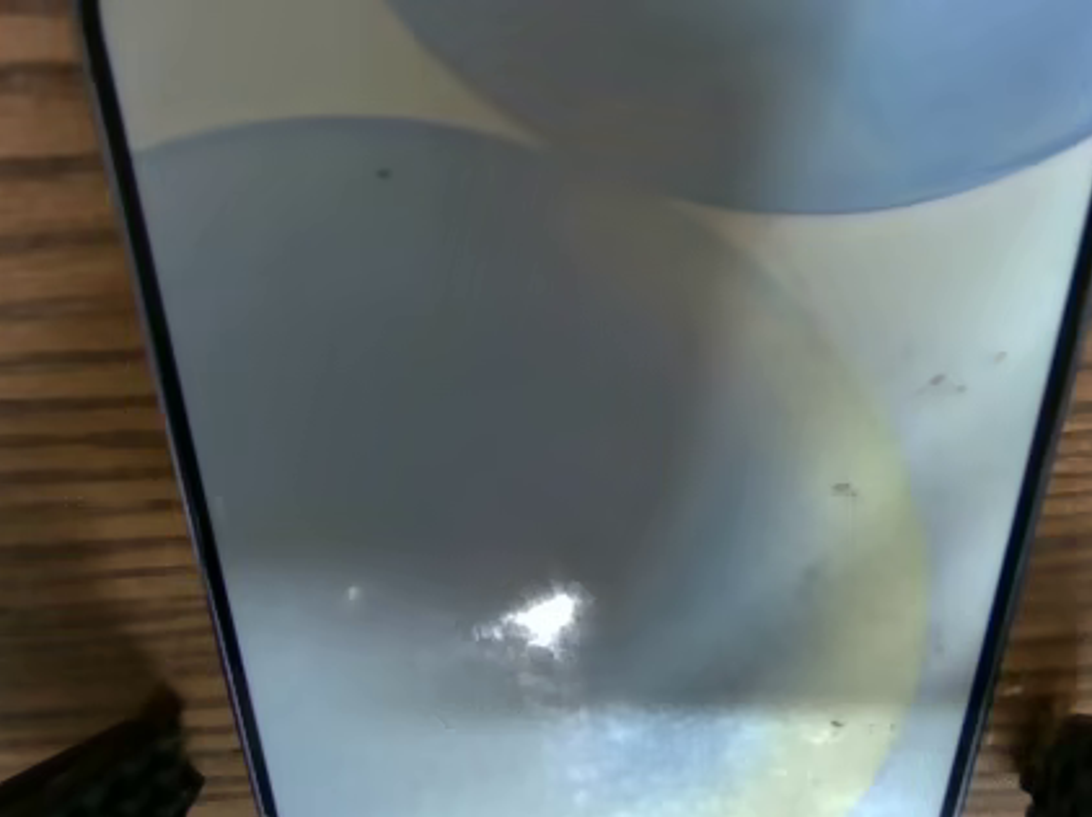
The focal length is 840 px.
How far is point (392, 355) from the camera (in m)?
0.075
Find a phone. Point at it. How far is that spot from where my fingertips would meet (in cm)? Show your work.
Where the fingertips would meet: at (573, 764), depth ≈ 9.5 cm
Phone: at (617, 270), depth ≈ 7.2 cm
Ahead = object depth − fingertip depth = 7.2 − 9.5 = -2.3 cm
Right of the fingertips ≈ 0.4 cm
Down from the fingertips ≈ -5.1 cm
Distance = √(ahead² + right² + down²) = √((-2.3)² + 0.4² + (-5.1)²) = 5.6 cm
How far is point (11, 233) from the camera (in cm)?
7.2
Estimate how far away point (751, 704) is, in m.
0.093
